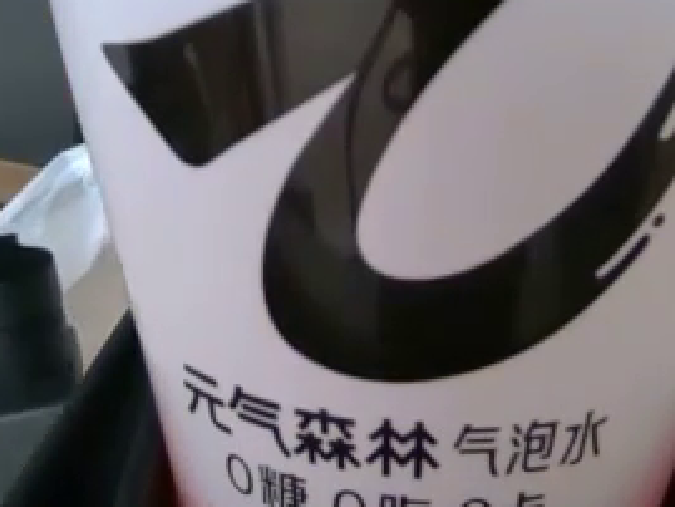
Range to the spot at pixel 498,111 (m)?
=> 0.051 meters
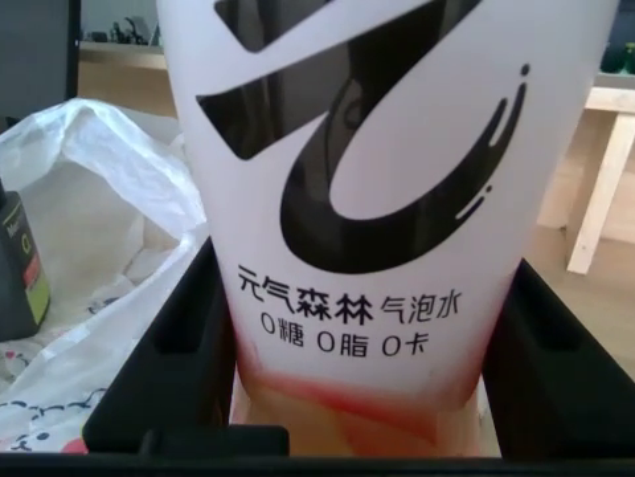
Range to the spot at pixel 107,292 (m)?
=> 0.384 meters
